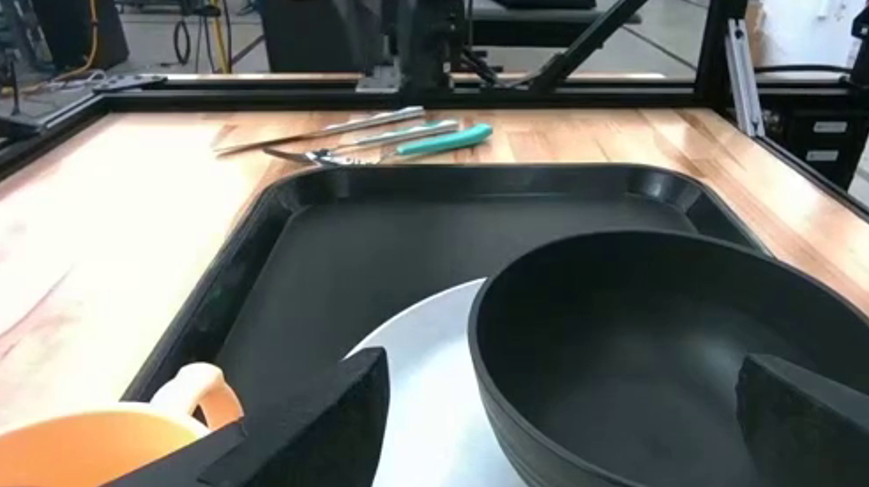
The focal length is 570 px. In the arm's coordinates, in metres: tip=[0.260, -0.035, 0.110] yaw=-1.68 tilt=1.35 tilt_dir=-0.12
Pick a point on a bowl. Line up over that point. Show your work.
Bowl: pixel (684, 374)
Where the gripper would land: below the picture
Gap right in the picture: about 0.074 m
Gap up in the picture: about 0.121 m
Picture right, in the arm's axes = (cos(yaw), sin(yaw)) = (cos(-1.68), sin(-1.68)) = (-0.109, -0.994)
Picture up, in the arm's axes = (-sin(yaw), cos(yaw)) = (0.994, -0.109)
Move = gap right * picture right + gap up * picture up = 0.074 * (-0.109, -0.994) + 0.121 * (0.994, -0.109) = (0.112, -0.087) m
Target = tip + move = (0.260, -0.035) + (0.112, -0.087) = (0.372, -0.122) m
Length of the move = sqrt(0.112^2 + (-0.087)^2) = 0.142 m
Lined up before the move (within 0.02 m)? 0.142 >= 0.02, so no
